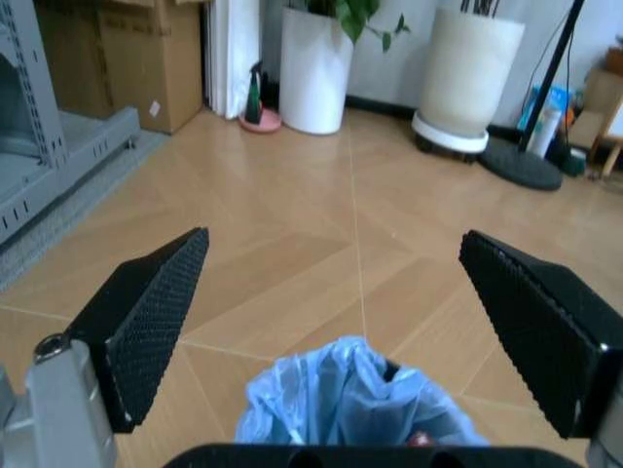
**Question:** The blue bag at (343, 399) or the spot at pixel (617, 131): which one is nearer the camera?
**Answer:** the blue bag at (343, 399)

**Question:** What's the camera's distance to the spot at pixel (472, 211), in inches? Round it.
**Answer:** approximately 49in

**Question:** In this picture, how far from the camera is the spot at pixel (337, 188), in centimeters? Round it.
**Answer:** approximately 123cm

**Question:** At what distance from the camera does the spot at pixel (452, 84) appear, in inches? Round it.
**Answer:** approximately 58in

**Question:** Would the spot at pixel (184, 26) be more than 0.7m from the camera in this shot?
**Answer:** yes

